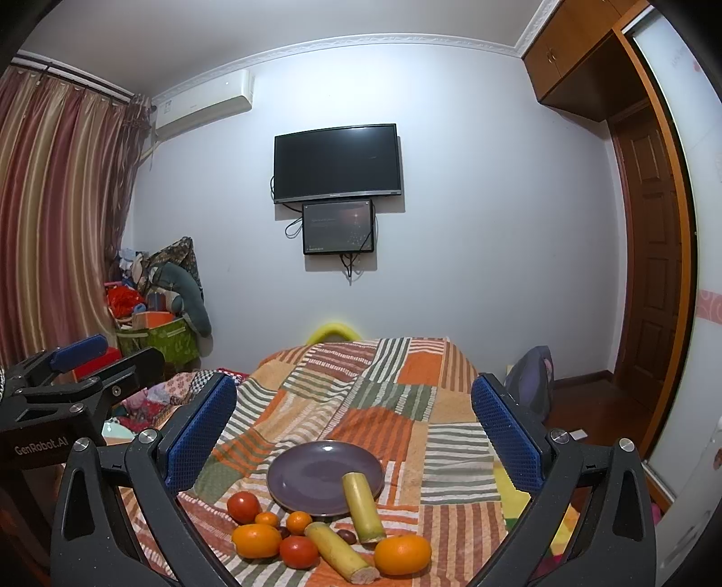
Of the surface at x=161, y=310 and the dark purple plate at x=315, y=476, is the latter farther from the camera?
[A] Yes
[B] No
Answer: B
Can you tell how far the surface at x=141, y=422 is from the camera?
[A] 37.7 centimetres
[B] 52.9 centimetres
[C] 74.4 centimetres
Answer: C
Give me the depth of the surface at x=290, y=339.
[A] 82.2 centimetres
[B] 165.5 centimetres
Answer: B
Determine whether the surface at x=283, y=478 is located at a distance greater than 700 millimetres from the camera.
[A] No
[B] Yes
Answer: A
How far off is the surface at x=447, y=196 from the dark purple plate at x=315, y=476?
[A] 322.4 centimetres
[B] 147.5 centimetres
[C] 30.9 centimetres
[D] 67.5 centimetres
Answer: B
